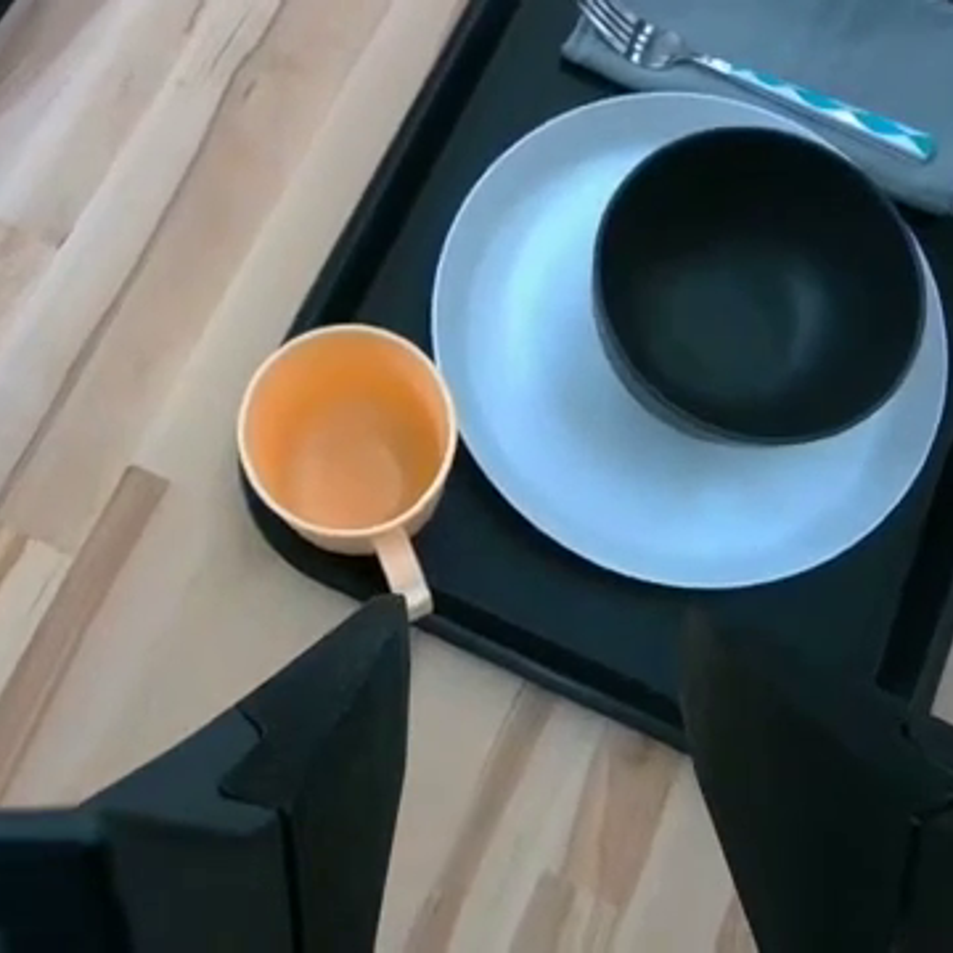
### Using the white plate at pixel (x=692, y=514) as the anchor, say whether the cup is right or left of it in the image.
Left

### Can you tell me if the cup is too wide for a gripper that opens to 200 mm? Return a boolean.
False

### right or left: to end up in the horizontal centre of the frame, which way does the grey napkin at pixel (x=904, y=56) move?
Left

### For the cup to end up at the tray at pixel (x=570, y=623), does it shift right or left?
Right

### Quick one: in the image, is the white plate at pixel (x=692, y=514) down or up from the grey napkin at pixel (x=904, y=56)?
Down

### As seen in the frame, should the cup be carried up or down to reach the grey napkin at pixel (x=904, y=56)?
Up

